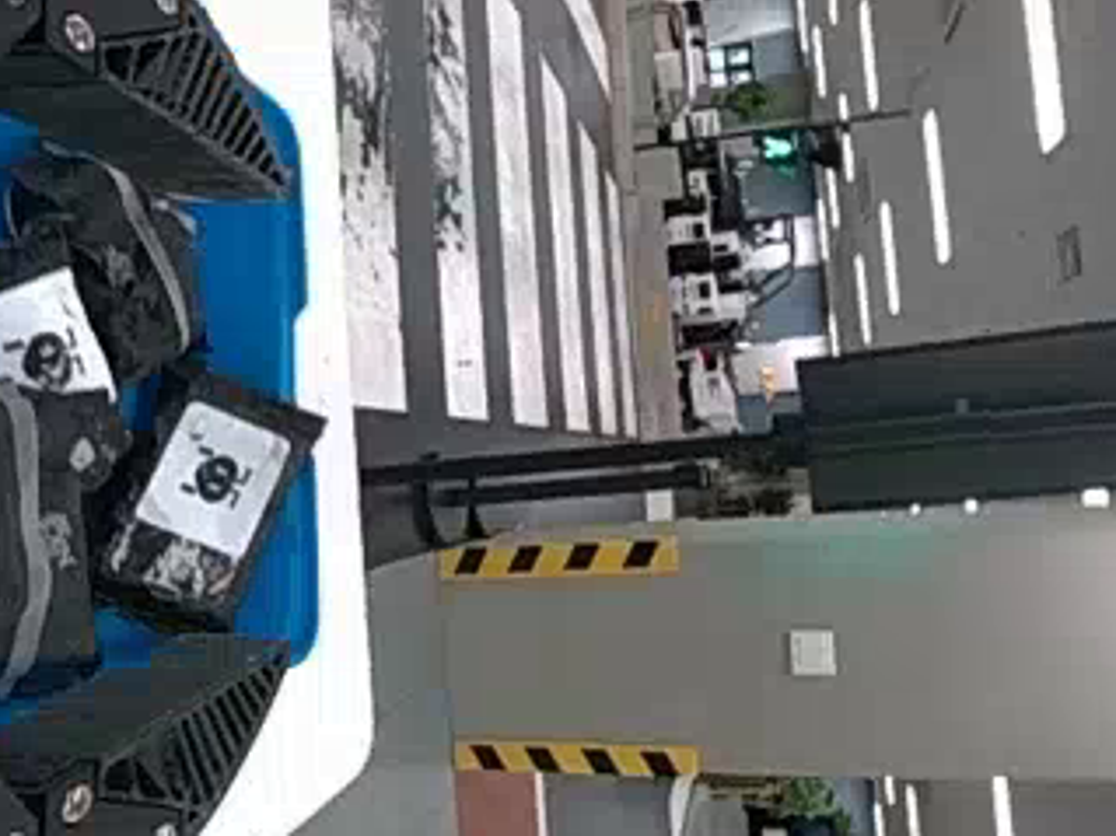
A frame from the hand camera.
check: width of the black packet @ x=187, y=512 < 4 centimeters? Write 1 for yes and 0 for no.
0

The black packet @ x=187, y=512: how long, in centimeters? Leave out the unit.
12.5

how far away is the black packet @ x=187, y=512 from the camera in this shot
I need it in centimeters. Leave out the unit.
38.2

